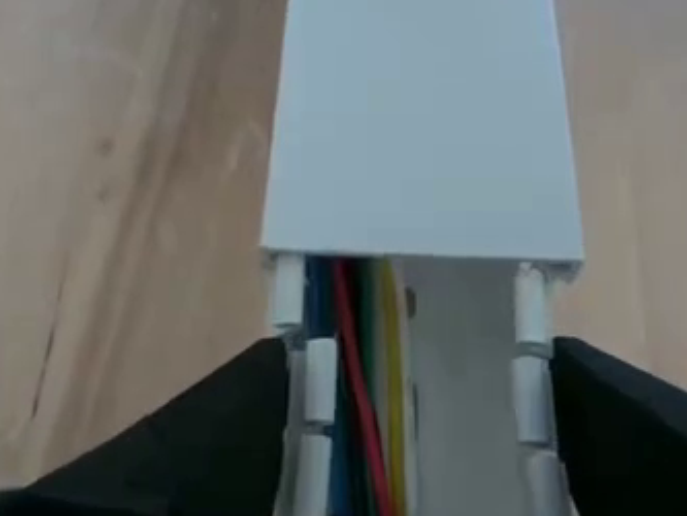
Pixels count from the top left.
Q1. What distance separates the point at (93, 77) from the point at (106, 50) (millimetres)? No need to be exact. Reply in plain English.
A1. distance from the point at (93, 77) to the point at (106, 50) is roughly 10 mm

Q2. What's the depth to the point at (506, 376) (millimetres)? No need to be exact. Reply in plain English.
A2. Looking through the camera, the point at (506, 376) is about 144 mm away.

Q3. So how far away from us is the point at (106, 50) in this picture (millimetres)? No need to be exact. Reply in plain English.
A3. In this image, the depth of the point at (106, 50) is roughly 186 mm.

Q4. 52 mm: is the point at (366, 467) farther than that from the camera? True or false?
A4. True

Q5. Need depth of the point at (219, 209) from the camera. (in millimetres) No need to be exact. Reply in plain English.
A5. The camera sees the point at (219, 209) at a depth of 164 mm.

